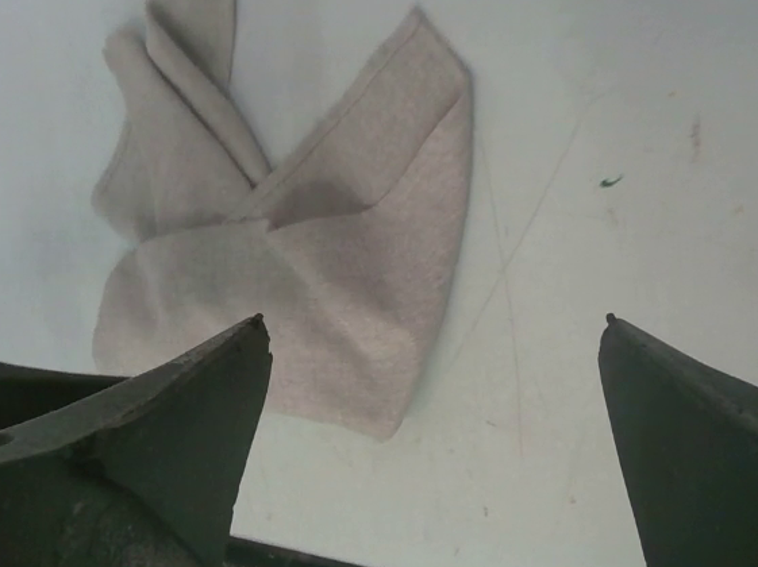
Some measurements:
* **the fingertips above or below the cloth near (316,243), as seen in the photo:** below
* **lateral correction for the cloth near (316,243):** left
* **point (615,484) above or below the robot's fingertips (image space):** below
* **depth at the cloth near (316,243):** 403 mm
